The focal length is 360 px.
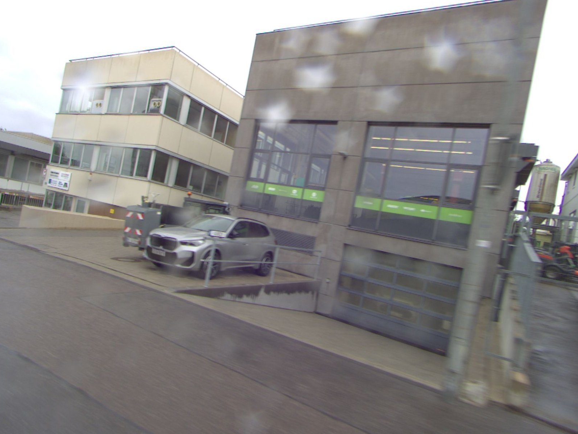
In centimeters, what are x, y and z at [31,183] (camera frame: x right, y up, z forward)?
(-2428, 306, 3242)

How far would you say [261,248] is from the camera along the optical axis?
417 inches

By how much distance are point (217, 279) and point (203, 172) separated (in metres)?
16.6

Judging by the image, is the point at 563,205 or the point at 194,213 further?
the point at 563,205

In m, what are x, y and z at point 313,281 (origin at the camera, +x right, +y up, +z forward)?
(0.83, -2.10, 12.11)

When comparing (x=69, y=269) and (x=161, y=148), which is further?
(x=161, y=148)

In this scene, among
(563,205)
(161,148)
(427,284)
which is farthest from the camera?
(563,205)

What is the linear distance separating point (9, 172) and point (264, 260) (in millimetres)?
31738

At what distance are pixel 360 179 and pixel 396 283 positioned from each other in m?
3.54

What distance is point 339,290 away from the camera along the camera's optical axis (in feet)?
40.5

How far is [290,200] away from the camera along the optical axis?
13.7 metres

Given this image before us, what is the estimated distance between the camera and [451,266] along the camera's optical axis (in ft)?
35.4

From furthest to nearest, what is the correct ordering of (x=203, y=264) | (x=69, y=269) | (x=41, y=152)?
(x=41, y=152)
(x=203, y=264)
(x=69, y=269)

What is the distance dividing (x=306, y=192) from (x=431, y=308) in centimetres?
566

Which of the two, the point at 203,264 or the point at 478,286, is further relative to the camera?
the point at 203,264

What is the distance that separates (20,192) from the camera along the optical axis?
31.6 m

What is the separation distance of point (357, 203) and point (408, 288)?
3.17 metres

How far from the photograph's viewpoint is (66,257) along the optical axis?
8.47 meters

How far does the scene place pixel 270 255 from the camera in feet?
37.1

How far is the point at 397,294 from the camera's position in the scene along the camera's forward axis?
12.6 meters

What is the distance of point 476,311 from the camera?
148 inches

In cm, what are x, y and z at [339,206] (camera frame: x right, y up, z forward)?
(173, 34, 1255)

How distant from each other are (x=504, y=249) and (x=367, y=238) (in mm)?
3854
